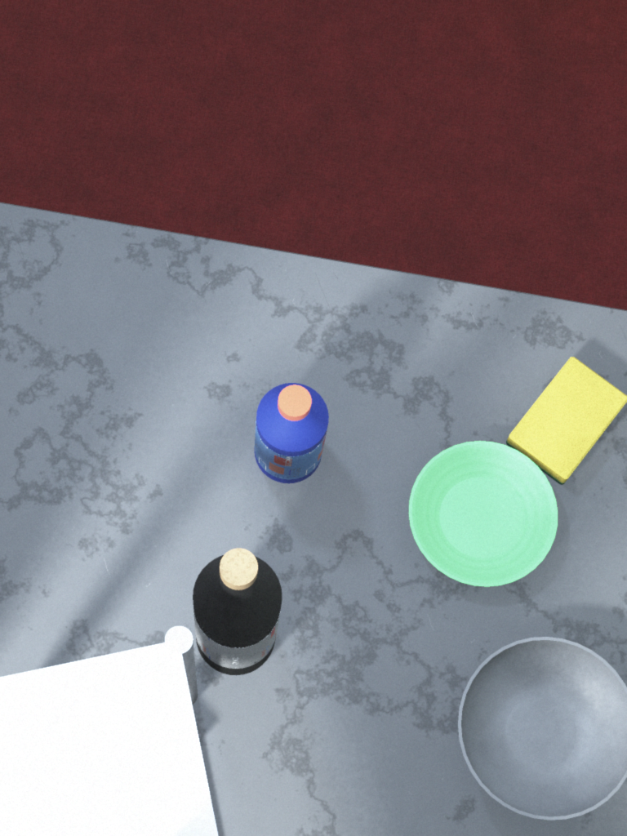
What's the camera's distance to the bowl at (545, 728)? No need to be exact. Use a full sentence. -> The distance from the camera to the bowl at (545, 728) is 1.6 m.
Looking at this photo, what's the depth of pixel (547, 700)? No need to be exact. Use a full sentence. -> Pixel (547, 700) sits 1.6 m from the camera.
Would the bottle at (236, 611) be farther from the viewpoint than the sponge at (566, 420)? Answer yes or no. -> No
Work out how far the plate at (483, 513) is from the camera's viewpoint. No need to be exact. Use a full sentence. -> The camera sees the plate at (483, 513) at a depth of 1.7 m.
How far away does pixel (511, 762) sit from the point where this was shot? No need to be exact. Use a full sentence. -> Measured from the camera, pixel (511, 762) is 1.6 m away.
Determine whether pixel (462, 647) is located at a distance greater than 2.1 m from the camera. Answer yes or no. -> No
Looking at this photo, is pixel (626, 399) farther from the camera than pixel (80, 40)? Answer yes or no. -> No
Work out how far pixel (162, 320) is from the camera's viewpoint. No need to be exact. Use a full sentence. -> In this image, the depth of pixel (162, 320) is roughly 1.7 m.
